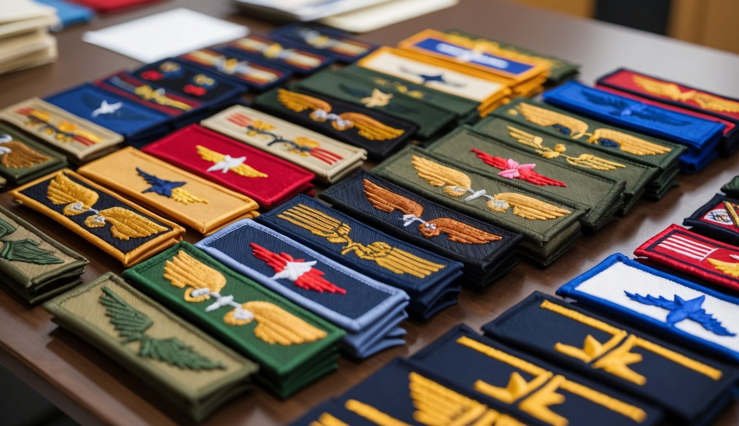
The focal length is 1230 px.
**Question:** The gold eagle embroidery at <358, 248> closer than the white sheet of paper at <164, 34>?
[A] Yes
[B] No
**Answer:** [A] Yes

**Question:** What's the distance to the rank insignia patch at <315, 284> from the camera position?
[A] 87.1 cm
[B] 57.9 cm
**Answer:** [B] 57.9 cm

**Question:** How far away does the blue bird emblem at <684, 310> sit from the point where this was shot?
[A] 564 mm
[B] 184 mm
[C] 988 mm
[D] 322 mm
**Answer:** [A] 564 mm

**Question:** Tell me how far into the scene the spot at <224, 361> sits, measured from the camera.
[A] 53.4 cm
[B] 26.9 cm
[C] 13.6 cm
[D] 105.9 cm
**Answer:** [A] 53.4 cm

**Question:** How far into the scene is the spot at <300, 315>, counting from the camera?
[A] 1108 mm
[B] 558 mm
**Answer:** [B] 558 mm

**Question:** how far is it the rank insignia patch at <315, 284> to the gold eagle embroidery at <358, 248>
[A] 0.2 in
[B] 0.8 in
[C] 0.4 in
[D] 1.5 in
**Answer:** [D] 1.5 in

